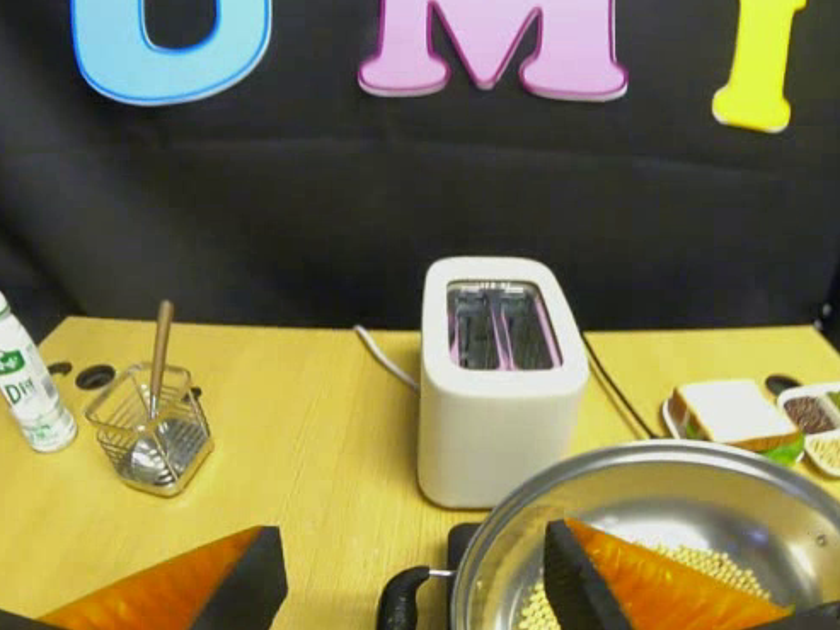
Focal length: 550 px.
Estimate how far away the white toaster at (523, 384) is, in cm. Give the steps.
Actual span ≈ 11.4 cm
Opposite edges: (420, 380), (585, 387)
Span in the image = sqrt((585 - 420)^2 + (387 - 380)^2) = 165 px
Depth = focal length * actual span / span in the image = 550 * 11.4 / 165 = 38.0 cm
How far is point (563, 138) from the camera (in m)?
0.708
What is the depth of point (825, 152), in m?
0.722
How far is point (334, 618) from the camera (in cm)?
33.1
